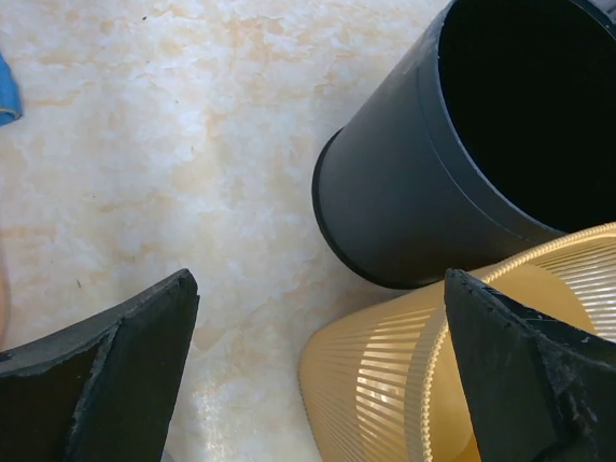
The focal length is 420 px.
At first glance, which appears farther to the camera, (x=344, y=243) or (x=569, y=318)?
(x=344, y=243)

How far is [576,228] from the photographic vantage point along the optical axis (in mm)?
354

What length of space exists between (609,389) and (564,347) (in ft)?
0.056

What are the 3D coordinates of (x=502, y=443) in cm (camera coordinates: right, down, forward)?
(4.7, 5.2, 10.1)

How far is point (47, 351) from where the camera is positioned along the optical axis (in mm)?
81

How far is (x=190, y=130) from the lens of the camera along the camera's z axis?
492mm

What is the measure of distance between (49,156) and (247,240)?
225 millimetres

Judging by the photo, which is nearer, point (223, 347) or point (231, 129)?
point (223, 347)

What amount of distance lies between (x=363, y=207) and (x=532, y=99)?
21.8 centimetres

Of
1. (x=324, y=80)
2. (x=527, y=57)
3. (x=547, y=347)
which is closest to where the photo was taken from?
(x=547, y=347)

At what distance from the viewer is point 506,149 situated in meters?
0.479

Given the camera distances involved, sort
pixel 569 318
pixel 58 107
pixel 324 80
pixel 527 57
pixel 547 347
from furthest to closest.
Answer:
pixel 324 80
pixel 58 107
pixel 527 57
pixel 569 318
pixel 547 347

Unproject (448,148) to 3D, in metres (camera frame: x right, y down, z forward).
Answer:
(0.093, -0.055, 0.275)

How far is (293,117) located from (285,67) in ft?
0.237

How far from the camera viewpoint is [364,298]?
1.660 feet

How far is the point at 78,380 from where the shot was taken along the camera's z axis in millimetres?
79

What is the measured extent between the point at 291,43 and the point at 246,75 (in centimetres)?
8.4

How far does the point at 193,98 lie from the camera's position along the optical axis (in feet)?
1.647

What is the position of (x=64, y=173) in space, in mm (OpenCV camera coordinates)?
(-256, -60, 444)

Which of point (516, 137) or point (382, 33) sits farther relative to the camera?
point (382, 33)

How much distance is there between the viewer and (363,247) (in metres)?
0.452

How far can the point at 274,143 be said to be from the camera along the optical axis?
518mm

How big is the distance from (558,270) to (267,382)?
304mm
